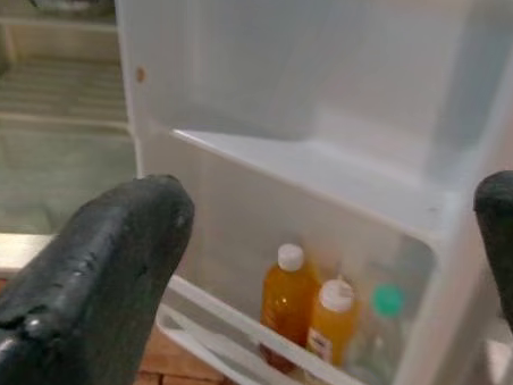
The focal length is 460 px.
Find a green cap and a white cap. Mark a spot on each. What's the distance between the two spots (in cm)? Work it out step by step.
Green cap: pixel (388, 300), depth ~ 47.2 cm
White cap: pixel (337, 294), depth ~ 51.8 cm
Difference across the image ~ 4.9 cm
Depth difference = 51.8 - 47.2 = 4.6 cm
Total distance = sqrt(difference across the image**2 + depth difference**2) = sqrt(4.9**2 + 4.6**2) = 6.7 cm
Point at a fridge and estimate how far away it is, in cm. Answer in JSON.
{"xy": [461, 39], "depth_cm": 31.1}
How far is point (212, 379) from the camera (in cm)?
77.2
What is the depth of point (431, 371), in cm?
42.8
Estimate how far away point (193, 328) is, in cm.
61.8
